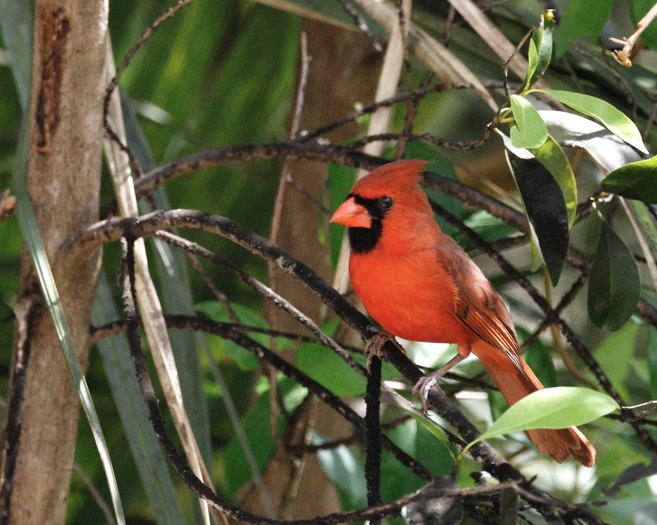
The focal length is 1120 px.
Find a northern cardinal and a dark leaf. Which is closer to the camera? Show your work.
Northern cardinal: at (436, 291), depth ≈ 72.0 cm
Dark leaf: at (542, 210), depth ≈ 59.1 cm
Depths: 59.1 < 72.0
Closer: dark leaf
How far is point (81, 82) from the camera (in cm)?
66.1
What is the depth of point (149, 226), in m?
0.61
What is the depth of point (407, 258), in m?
0.73
